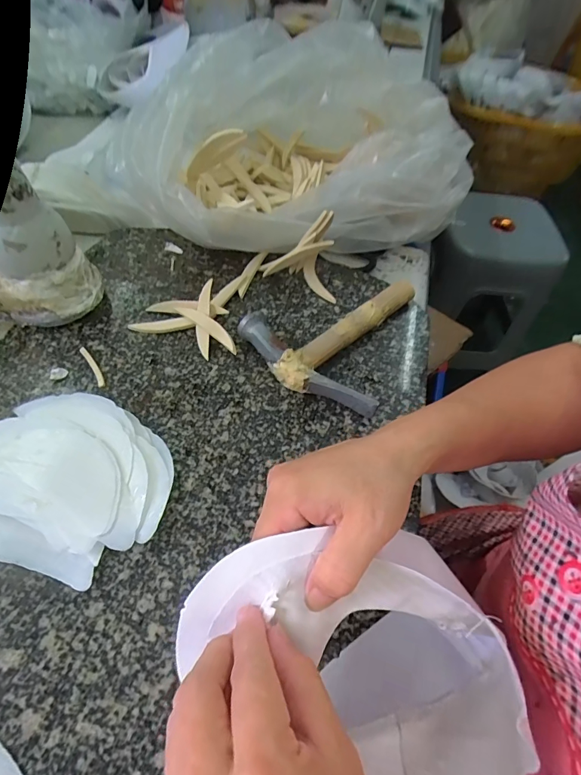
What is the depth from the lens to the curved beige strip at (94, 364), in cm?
34.9
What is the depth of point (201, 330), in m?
0.375
